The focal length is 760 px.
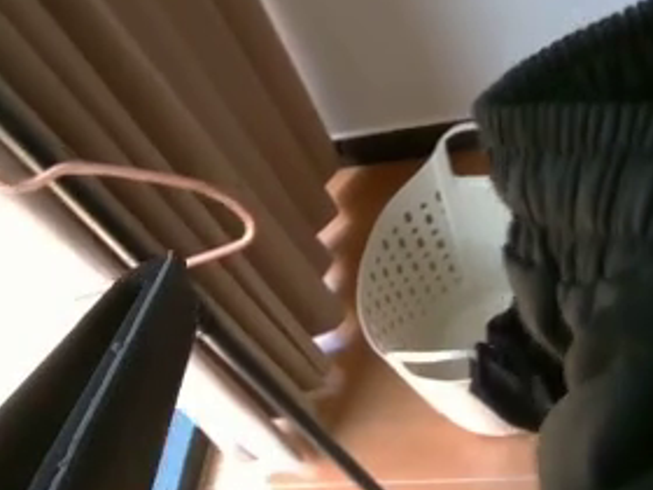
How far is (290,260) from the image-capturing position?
4.601 ft

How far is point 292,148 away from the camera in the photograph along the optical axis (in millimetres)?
1622

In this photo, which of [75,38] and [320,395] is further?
[320,395]

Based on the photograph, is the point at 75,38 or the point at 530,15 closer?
the point at 75,38

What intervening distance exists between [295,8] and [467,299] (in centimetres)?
69.8

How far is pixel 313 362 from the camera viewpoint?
57.50 inches

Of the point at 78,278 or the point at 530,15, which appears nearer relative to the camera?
the point at 78,278

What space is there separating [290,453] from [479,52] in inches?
34.99

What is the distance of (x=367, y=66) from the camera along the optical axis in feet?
5.482

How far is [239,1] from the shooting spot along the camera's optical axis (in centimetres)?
146.9

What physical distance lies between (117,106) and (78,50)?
0.084m

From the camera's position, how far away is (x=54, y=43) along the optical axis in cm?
102.2

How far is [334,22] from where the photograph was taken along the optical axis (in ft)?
5.272

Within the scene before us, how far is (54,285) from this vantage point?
1073mm

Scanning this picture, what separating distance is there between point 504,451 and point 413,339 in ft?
0.825

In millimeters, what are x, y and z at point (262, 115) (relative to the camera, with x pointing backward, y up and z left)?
(-1537, 251, 119)

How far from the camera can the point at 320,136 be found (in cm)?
174.5

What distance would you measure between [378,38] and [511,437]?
0.858 m

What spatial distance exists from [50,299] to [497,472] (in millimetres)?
756

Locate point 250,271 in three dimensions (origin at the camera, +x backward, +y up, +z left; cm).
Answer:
(-132.4, -4.8, 12.4)

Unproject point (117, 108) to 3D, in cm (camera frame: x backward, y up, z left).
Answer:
(-109.8, 18.4, 28.0)
